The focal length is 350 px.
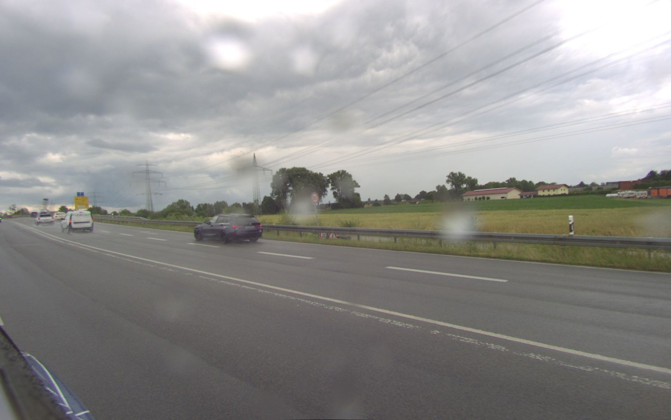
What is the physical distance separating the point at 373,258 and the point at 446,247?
121 inches

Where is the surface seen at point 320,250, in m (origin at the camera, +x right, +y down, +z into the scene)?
(-0.38, 1.59, 13.76)

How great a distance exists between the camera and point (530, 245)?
11115mm

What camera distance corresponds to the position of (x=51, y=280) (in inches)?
319

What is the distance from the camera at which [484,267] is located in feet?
29.0

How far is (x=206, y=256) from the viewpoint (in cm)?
1225

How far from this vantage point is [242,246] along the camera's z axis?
15683mm

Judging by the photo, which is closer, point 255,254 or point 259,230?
point 255,254

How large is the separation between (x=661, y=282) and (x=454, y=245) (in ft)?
20.8

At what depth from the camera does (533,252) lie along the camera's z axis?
439 inches

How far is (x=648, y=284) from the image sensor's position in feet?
22.4

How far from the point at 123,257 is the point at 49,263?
2.07m

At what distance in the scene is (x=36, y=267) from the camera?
10171 mm

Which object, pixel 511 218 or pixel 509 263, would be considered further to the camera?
pixel 511 218

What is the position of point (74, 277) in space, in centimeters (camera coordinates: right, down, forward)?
(-625, 162, 854)

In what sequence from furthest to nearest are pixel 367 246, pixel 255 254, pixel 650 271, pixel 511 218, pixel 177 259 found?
pixel 511 218 → pixel 367 246 → pixel 255 254 → pixel 177 259 → pixel 650 271

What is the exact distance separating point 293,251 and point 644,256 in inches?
424

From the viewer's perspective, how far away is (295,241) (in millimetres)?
17860

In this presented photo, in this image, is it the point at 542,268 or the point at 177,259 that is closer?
the point at 542,268

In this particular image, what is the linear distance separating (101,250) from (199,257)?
20.9 ft

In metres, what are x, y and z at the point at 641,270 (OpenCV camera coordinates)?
(7.65, 1.46, 8.56)

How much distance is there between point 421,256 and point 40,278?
10571mm

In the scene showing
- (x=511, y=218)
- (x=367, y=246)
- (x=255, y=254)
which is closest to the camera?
(x=255, y=254)
